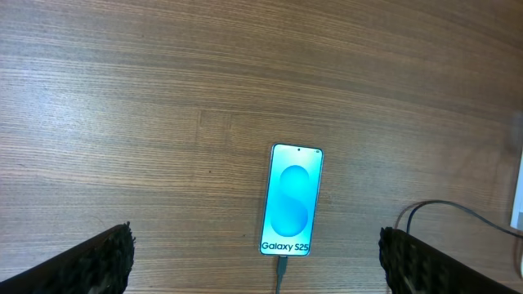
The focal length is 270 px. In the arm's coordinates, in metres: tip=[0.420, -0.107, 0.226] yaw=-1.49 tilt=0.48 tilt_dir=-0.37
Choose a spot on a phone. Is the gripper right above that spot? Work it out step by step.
Phone: at (297, 160)
Going straight down, the gripper lands at: (218, 170)
Gap right in the picture ≈ 0.101 m
Gap up in the picture ≈ 0.012 m
Picture right, in the arm's axes = (cos(yaw), sin(yaw)) = (cos(-1.49), sin(-1.49)) = (0.081, -0.997)
Picture up, in the arm's axes = (-sin(yaw), cos(yaw)) = (0.997, 0.081)
Move = gap right · picture right + gap up · picture up = 0.101 · (0.081, -0.997) + 0.012 · (0.997, 0.081) = (0.020, -0.100) m
New position = tip + move = (0.420, -0.107) + (0.020, -0.100) = (0.440, -0.207) m
Length of the move = √(0.020² + (-0.100)²) = 0.102 m
Lined up (within 0.02 m)? 0.102 ≥ 0.02, so no
